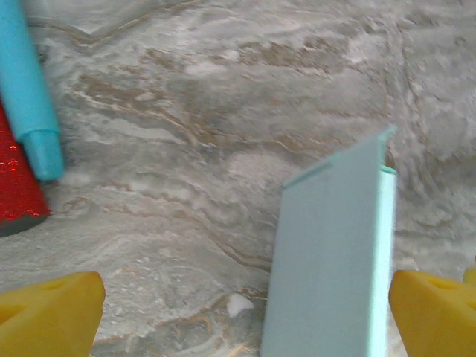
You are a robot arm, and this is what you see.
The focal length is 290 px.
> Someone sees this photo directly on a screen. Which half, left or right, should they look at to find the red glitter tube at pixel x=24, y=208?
left
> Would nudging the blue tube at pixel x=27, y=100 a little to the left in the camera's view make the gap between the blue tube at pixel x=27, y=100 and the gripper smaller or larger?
larger
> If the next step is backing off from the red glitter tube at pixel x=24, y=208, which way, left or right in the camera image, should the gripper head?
right
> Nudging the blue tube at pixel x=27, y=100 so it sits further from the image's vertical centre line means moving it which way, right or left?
left
